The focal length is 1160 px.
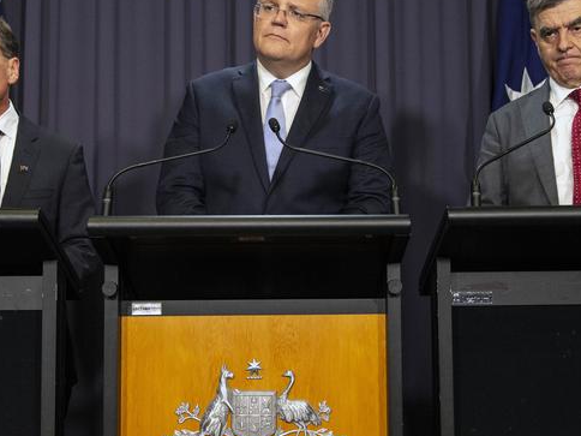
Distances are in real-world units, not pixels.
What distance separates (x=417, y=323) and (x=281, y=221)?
6.20ft

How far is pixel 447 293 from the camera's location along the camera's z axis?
2.33m

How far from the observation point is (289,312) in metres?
2.37

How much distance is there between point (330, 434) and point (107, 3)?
2351 millimetres

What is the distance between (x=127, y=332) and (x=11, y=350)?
249 mm

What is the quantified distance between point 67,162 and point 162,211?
465 mm

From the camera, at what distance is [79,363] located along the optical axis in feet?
12.9

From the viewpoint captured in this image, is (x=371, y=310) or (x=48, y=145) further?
(x=48, y=145)

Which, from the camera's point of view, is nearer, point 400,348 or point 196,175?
point 400,348

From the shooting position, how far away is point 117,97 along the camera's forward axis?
416 centimetres

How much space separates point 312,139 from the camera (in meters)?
3.28

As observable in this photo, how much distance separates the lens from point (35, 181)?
334 centimetres

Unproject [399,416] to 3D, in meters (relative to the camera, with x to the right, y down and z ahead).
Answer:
(0.22, 0.40, 2.32)

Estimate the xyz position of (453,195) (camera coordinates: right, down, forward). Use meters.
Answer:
(0.58, -0.08, 4.10)

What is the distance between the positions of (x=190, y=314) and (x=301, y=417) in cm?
31

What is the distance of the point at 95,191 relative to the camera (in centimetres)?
406

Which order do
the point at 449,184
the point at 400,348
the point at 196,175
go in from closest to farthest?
the point at 400,348, the point at 196,175, the point at 449,184

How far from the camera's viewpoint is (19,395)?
2.36 metres

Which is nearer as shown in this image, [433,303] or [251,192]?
[433,303]

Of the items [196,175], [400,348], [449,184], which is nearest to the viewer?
[400,348]

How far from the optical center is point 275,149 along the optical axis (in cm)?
331

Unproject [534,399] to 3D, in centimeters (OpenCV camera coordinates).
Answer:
(49, 36, 232)

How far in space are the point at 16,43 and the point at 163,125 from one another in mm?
738
